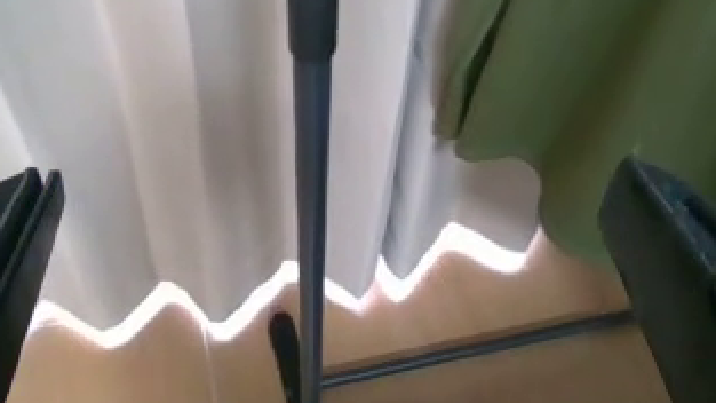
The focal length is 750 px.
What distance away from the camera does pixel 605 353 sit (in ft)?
3.617

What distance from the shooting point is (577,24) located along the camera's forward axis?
59.8 cm

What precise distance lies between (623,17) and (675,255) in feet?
1.542

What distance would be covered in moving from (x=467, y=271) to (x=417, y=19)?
0.566m

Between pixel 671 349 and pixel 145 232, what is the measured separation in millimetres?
880

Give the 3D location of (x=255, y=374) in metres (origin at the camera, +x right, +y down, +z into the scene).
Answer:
(-0.152, 0.246, 1.059)

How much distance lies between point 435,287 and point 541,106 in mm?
507

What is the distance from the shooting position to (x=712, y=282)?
13.3 cm

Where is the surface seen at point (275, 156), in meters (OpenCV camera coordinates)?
(-0.100, -0.053, 0.867)

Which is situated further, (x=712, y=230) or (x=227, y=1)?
(x=227, y=1)

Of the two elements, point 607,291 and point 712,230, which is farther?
point 607,291

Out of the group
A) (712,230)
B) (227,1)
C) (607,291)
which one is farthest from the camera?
(607,291)

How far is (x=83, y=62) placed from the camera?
670 millimetres

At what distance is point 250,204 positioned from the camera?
0.914 metres

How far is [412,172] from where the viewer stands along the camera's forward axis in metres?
0.882

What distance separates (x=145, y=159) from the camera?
83.3 centimetres

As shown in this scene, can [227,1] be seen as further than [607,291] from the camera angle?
No

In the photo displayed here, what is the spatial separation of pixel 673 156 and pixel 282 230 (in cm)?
54.0

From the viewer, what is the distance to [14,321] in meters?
0.128

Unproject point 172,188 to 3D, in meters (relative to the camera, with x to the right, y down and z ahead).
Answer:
(-0.222, -0.016, 0.867)

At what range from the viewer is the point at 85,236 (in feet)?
2.856

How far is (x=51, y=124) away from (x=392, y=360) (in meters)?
0.589

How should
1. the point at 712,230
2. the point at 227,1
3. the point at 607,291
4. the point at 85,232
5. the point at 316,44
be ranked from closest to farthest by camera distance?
1. the point at 712,230
2. the point at 316,44
3. the point at 227,1
4. the point at 85,232
5. the point at 607,291
